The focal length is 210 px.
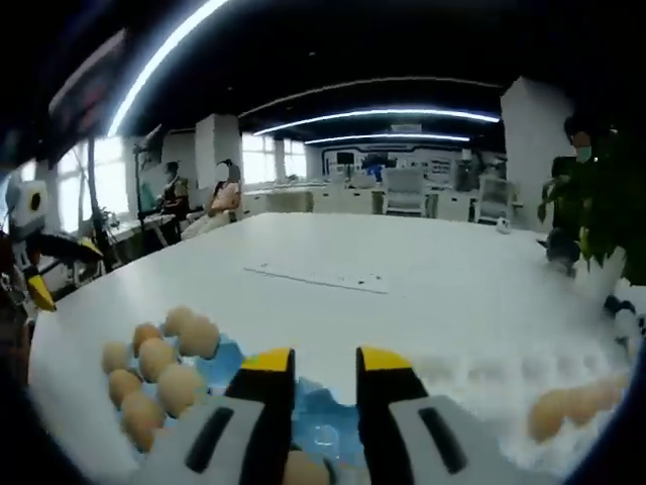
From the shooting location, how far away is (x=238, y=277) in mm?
365

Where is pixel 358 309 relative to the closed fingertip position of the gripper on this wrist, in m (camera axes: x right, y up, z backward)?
(0.031, -0.021, -0.134)

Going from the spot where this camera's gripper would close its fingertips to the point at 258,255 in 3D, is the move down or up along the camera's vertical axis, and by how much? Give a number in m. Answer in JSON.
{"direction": "up", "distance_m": 0.044}

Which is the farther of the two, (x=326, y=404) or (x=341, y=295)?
(x=341, y=295)

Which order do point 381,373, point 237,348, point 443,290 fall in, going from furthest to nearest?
point 443,290 > point 237,348 > point 381,373

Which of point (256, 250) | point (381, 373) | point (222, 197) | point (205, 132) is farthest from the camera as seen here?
point (205, 132)

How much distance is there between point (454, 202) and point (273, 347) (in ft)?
7.635

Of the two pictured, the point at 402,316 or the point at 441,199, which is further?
the point at 441,199

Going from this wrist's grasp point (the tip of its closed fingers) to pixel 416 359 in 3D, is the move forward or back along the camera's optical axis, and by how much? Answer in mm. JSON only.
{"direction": "forward", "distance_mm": 44}

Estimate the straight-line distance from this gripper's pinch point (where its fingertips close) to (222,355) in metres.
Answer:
0.114

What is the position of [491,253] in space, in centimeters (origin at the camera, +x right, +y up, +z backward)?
(40.2, -0.7, -40.0)

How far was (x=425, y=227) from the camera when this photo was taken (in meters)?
0.632

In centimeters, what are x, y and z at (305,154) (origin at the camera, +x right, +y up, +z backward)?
(-60.5, 286.1, -585.3)

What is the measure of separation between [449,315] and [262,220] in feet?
2.622

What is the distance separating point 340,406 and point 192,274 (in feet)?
1.305

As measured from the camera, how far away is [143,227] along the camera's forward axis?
4.412 ft

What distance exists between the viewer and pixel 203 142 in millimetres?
3360

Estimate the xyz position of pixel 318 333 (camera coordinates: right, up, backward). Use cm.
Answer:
(-0.8, -9.3, -22.2)

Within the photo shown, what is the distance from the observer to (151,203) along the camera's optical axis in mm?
1257

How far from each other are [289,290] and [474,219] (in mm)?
2341

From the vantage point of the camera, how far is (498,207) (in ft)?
5.615

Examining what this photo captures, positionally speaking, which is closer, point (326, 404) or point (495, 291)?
point (326, 404)

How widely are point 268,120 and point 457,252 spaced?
541.2cm

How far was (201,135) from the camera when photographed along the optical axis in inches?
131.27

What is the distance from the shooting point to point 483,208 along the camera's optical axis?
1794 millimetres

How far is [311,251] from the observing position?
47.9 cm

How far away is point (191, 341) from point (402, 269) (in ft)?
1.112
